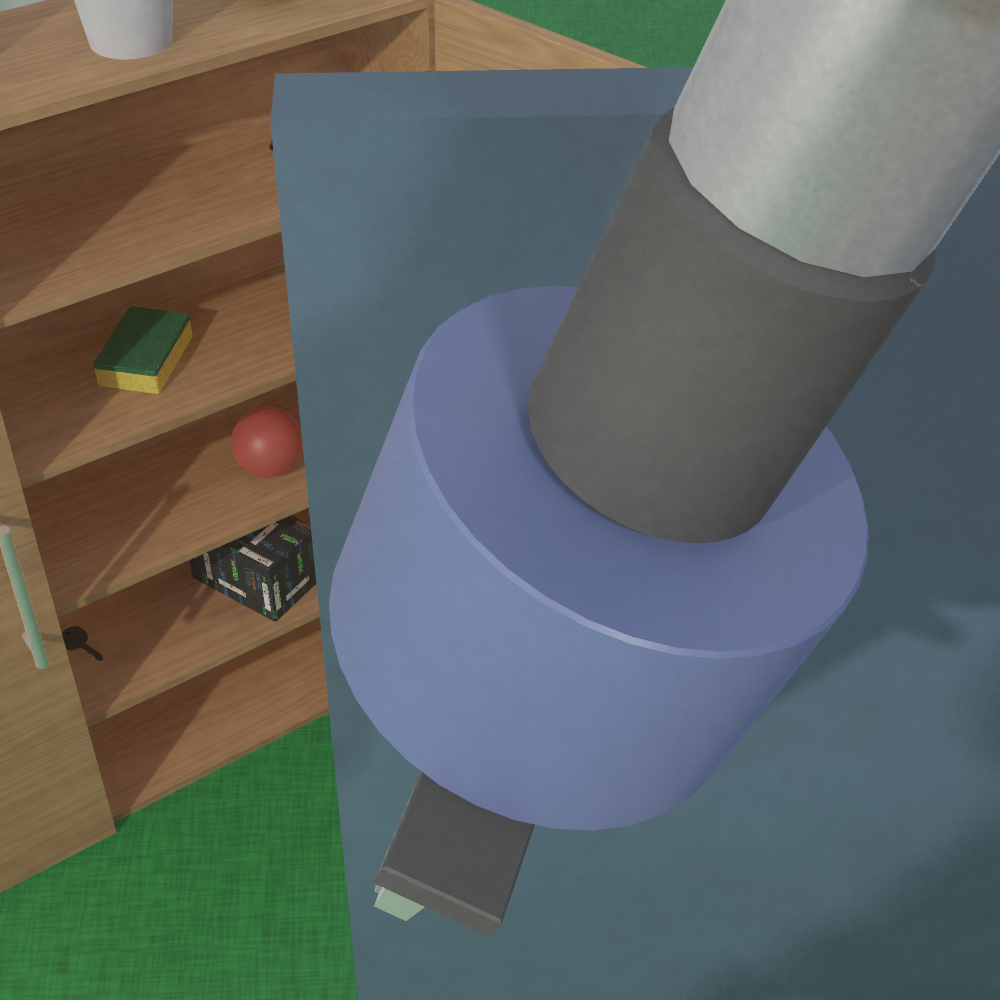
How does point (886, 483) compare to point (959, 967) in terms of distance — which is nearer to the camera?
point (886, 483)

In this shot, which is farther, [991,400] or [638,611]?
[991,400]

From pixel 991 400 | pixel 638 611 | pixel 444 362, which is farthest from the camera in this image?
pixel 991 400

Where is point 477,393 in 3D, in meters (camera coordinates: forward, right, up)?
(0.244, -0.004, 0.017)

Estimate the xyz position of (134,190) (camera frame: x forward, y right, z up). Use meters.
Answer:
(1.247, -0.304, 0.257)

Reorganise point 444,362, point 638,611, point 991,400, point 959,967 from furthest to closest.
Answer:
point 959,967 > point 991,400 > point 444,362 > point 638,611

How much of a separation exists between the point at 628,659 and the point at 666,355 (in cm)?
4.6

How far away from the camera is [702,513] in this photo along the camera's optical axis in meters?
0.23

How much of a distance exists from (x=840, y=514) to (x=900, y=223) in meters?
0.07

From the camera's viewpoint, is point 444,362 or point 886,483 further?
point 886,483

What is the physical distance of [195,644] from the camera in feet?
4.90

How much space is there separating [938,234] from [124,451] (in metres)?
1.33

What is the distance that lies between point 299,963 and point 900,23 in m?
1.36

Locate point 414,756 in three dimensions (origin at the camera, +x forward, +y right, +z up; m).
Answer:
(0.255, -0.015, -0.044)

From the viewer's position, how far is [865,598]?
1.319 ft

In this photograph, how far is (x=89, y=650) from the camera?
1.48 metres

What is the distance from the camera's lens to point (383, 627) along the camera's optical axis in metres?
0.25

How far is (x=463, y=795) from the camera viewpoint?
255 millimetres

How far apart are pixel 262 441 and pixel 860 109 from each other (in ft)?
4.10

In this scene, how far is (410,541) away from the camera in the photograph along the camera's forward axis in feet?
0.77

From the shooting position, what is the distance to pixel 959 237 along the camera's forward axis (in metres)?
0.33

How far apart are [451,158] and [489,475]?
0.10m

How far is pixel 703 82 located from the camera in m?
0.20
